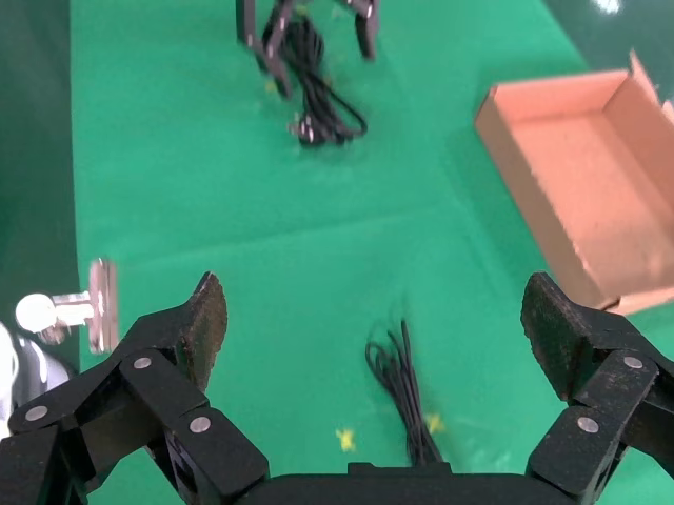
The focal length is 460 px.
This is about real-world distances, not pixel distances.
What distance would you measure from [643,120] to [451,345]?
352 millimetres

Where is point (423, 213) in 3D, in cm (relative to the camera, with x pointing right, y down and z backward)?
(8.0, -3.6, -42.3)

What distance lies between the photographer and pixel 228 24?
1.662 ft

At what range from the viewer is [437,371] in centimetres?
34.9

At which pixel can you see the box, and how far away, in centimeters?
(620, 179), 48.0 centimeters

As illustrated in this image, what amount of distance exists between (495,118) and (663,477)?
0.340 meters

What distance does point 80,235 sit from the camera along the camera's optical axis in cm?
37.4

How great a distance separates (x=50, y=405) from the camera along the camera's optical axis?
0.290ft

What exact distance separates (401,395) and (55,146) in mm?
381

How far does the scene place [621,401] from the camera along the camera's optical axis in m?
0.084

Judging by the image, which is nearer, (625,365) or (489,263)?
(625,365)

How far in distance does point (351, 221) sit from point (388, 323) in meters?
0.098

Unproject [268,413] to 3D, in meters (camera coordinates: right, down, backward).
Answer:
(-0.048, 0.112, -0.318)

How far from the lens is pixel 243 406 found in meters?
0.318

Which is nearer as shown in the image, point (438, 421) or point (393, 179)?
point (438, 421)

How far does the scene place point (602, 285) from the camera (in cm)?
41.2

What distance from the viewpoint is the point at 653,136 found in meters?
0.484

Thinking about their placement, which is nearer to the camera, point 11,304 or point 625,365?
point 625,365
